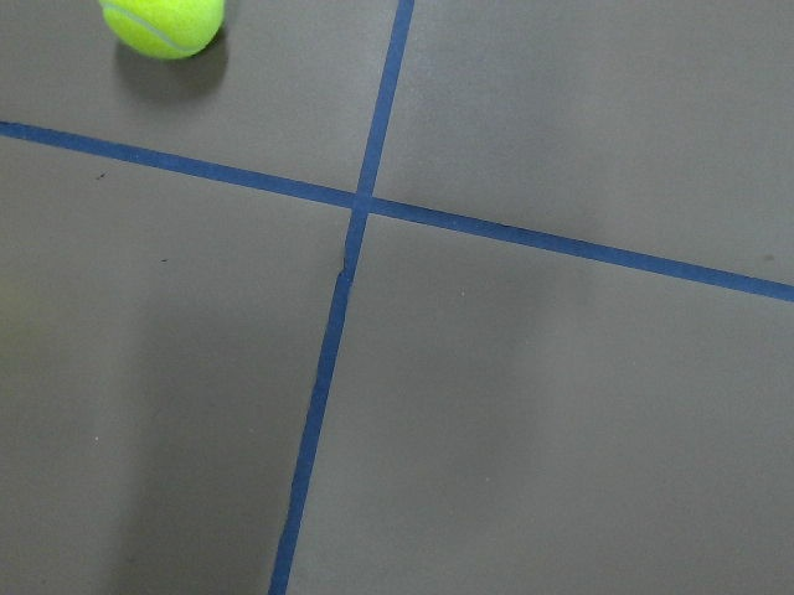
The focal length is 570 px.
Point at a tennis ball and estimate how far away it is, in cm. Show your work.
Pixel: (166, 30)
Endpoints: (113, 29), (217, 29)
Apparent size = 217 − 113 = 104 px
Physical size ≈ 5.6 cm
Distance = focal length × physical size ÷ apparent size = 570 × 5.6 ÷ 104 = 30.7 cm
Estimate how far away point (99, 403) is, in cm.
34.1
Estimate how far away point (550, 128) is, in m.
0.364
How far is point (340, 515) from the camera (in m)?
0.341
